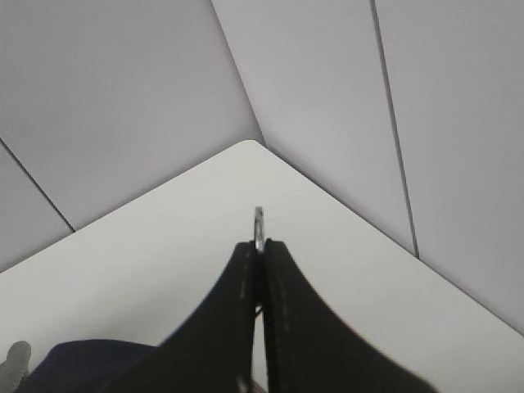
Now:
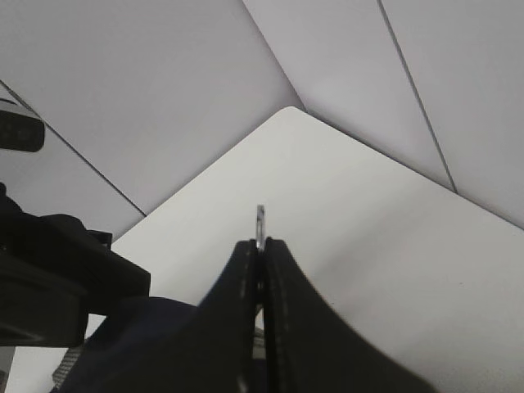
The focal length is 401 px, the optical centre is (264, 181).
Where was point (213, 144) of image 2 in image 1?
[165, 165]
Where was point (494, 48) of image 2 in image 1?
[503, 124]
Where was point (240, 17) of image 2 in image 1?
[217, 42]
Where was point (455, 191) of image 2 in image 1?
[418, 256]
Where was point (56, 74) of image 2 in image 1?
[2, 58]
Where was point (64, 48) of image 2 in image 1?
[18, 33]
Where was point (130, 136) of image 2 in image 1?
[74, 141]
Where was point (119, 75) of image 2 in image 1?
[75, 74]
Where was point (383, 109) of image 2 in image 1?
[356, 161]
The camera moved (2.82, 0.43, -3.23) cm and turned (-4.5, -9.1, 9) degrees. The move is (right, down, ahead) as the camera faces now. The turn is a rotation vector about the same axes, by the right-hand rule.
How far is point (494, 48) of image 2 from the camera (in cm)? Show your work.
In image 1: (503, 124)
Lens distortion: small
With the camera's turn undone = (503, 124) rotated by (4.5, 9.1, -9) degrees = (588, 35)
Parallax in x = 588 − 494 = 94 px
Pixels from centre = 588 − 264 = 324 px
Depth = (focal length × move right − pixels from centre × move ahead) / parallax = (401 × 2.82 − 324 × (-3.23)) / 94 = (1130.82 − (-1046.52)) / 94 = 2177.34 / 94 = 23.2 cm
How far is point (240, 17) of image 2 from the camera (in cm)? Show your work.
In image 1: (217, 42)
Lens distortion: small
With the camera's turn undone = (217, 42) rotated by (4.5, 9.1, -9) degrees = (256, 12)
Parallax in x = 256 − 240 = 16 px
Pixels from centre = 256 − 264 = -8 px
Depth = (focal length × move right − pixels from centre × move ahead) / parallax = (401 × 2.82 − (-8) × (-3.23)) / 16 = (1130.82 − 25.84) / 16 = 1104.98 / 16 = 69.1 cm
